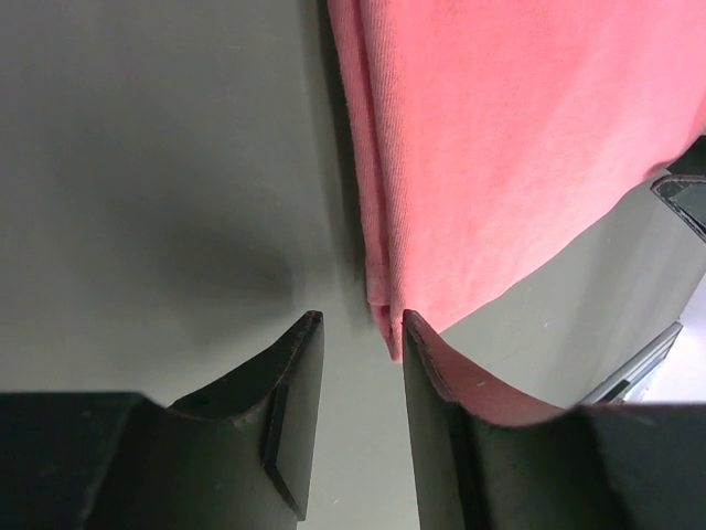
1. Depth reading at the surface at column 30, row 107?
85 millimeters.
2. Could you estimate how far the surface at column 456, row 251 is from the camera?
158 millimeters.
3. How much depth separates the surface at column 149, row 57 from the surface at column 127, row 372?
33 millimeters.
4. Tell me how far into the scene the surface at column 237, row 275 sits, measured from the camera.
134 millimeters.
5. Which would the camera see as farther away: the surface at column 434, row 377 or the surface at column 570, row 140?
The surface at column 570, row 140.
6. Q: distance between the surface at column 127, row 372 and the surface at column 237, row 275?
43 millimeters.
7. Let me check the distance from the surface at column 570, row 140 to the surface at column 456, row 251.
61 millimeters.
